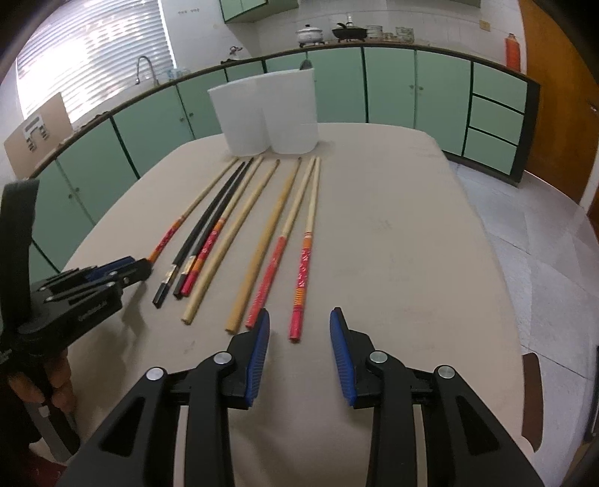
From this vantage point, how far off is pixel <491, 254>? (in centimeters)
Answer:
It's roughly 13.9 cm from the lens.
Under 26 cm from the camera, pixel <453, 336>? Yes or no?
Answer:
yes
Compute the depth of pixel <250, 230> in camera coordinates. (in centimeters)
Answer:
Approximately 19.8 cm.
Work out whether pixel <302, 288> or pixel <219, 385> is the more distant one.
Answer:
Looks like pixel <302, 288>.
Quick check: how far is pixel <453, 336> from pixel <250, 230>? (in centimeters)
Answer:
Straight line: 17.6 cm.
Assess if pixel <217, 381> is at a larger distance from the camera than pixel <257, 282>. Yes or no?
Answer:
no
